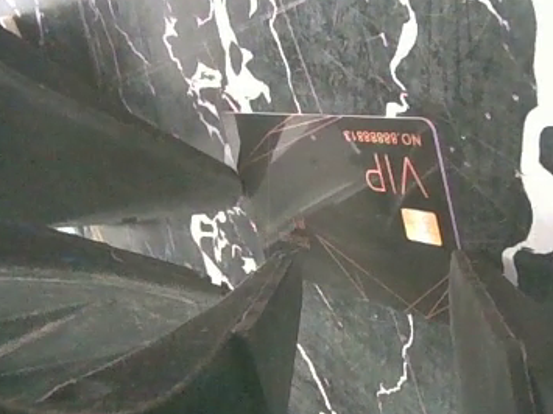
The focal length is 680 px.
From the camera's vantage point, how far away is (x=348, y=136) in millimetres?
163

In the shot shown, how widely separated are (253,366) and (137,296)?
0.082 m

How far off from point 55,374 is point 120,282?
0.123 feet

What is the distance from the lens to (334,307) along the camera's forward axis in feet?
0.667

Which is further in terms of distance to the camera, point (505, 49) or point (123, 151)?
point (123, 151)

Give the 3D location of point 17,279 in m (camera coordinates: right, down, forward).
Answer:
(-0.056, 0.016, 0.159)

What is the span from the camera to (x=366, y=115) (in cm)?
15.4

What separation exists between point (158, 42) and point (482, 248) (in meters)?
0.128

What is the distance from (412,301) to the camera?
6.72 inches

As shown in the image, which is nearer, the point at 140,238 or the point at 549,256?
the point at 549,256

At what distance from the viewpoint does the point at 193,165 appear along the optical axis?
0.206m

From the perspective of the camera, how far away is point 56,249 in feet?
0.516

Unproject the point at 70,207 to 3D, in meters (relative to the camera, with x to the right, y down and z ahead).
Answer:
(-0.060, 0.000, 0.212)

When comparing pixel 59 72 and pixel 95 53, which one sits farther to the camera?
pixel 95 53

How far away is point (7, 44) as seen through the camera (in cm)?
18.4

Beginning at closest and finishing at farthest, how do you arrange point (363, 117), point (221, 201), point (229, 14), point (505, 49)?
point (505, 49)
point (363, 117)
point (229, 14)
point (221, 201)

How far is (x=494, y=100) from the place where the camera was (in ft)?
0.404

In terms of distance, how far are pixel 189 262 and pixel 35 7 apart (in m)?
0.123

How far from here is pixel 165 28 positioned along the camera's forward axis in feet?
0.699

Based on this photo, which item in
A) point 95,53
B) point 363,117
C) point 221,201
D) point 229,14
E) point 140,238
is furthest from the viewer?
point 140,238

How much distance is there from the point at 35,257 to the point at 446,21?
0.099m

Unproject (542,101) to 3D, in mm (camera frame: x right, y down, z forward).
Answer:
(48, -19, 114)
